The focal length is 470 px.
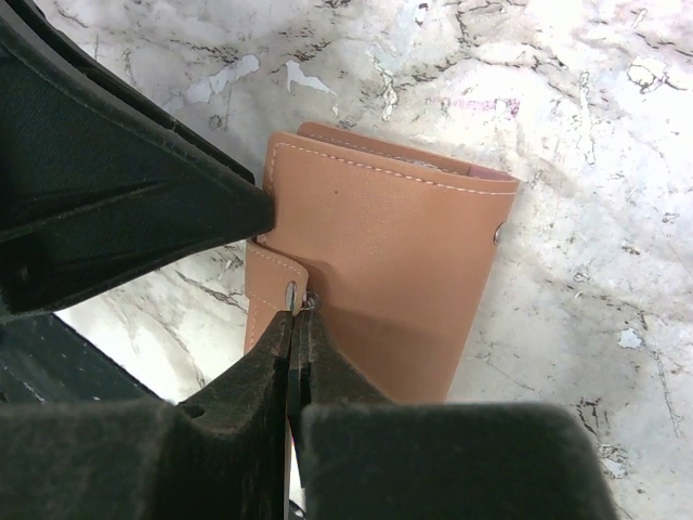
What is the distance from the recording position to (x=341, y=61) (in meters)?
0.151

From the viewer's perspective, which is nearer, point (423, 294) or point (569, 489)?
point (569, 489)

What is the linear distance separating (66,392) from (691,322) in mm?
306

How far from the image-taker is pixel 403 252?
14.0cm

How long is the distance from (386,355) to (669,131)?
99 mm

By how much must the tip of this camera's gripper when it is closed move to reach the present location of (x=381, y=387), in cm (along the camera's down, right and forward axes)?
(2.3, 2.7, 0.8)

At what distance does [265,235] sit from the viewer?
0.519ft

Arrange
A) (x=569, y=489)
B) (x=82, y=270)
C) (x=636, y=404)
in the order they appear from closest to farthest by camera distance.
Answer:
(x=569, y=489)
(x=82, y=270)
(x=636, y=404)

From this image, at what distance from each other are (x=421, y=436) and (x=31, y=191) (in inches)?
4.76

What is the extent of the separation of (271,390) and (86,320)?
0.205m

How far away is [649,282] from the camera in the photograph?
136 millimetres

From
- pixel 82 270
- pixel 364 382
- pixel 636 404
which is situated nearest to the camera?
pixel 364 382

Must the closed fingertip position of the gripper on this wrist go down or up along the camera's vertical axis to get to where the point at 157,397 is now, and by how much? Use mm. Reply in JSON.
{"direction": "down", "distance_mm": 53}

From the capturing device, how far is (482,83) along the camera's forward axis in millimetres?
137

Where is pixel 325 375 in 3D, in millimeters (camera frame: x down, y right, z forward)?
(22, -4, 91)

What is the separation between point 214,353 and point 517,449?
0.644 feet

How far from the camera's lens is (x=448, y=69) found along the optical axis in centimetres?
13.9

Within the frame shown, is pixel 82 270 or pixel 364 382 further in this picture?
pixel 82 270

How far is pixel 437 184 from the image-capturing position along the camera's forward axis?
0.130 metres

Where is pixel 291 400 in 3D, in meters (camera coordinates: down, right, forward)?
(0.024, -0.009, 0.079)

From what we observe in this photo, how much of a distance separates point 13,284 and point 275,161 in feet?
0.265

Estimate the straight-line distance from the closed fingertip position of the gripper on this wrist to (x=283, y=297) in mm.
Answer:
15

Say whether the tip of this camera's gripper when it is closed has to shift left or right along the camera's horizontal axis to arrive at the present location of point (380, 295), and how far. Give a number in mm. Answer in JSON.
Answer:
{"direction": "right", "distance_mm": 26}

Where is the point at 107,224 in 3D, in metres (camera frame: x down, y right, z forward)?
(-0.010, -0.067, 0.127)

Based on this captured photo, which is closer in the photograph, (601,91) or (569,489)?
(569,489)

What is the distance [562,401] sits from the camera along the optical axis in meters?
0.155

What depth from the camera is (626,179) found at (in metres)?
0.130
